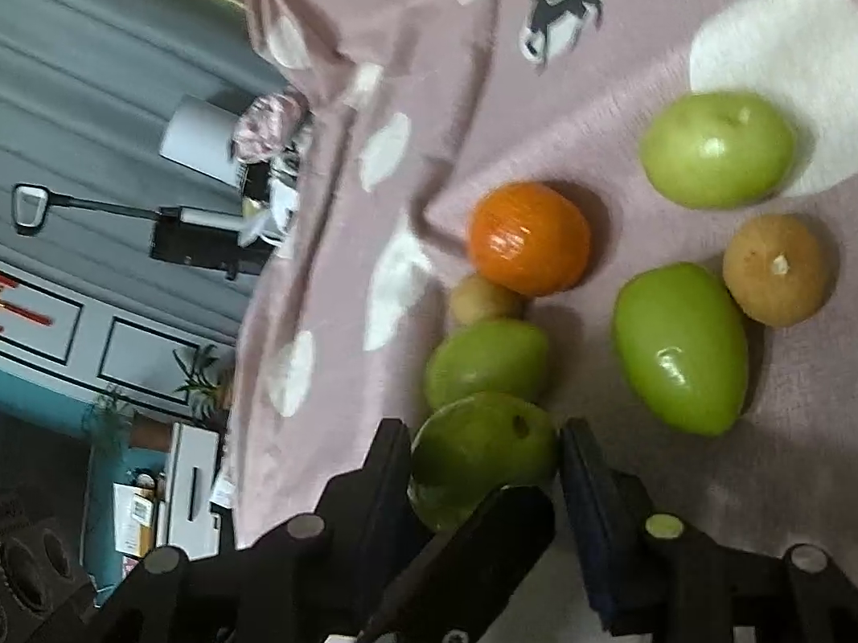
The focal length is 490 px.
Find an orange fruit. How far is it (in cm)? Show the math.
Position in the image: (527, 235)
Edge pixels: (474, 211), (586, 267)
Span in the image = sqrt((586 - 474)^2 + (267 - 211)^2) = 125 px
Real span ≈ 4.4 cm
Depth = focal length * real span / span in the image = 490 * 4.4 / 125 = 17.2 cm
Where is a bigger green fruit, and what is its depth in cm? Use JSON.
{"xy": [501, 355], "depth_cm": 15.8}
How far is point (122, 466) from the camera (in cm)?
162.8
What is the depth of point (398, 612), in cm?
7.7
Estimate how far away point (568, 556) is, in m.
0.140
